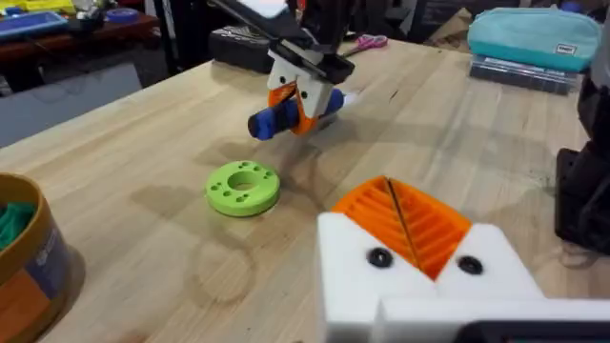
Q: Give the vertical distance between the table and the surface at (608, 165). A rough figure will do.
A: approx. 7 cm
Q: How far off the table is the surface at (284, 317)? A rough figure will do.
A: approx. 0 cm
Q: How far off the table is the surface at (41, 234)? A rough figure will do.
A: approx. 9 cm
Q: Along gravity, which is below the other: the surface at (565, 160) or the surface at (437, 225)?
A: the surface at (565, 160)
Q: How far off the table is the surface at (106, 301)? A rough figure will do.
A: approx. 0 cm
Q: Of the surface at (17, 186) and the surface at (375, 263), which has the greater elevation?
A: the surface at (375, 263)
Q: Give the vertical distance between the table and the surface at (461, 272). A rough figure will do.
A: approx. 21 cm
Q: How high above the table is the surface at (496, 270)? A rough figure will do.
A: approx. 21 cm
